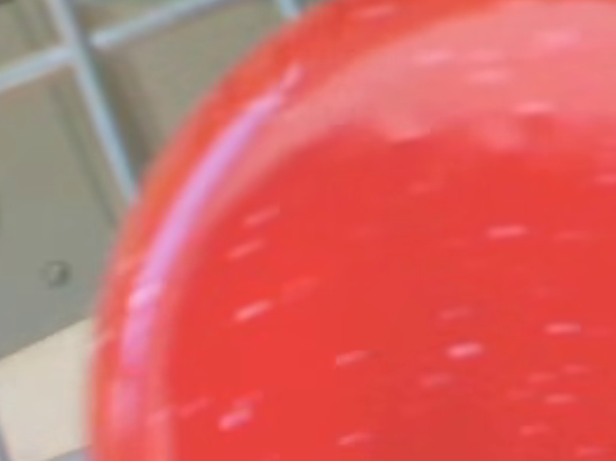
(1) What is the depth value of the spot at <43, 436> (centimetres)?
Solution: Estimated at 46.2 centimetres.
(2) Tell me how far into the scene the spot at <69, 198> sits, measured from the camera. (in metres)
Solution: Close to 0.444 metres.
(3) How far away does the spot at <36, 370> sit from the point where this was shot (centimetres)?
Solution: Somewhere near 45.7 centimetres.
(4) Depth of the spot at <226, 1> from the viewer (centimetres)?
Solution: Depth: 21.9 centimetres.
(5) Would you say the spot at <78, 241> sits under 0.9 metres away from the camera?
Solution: Yep.
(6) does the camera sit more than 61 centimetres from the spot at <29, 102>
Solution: Nope.
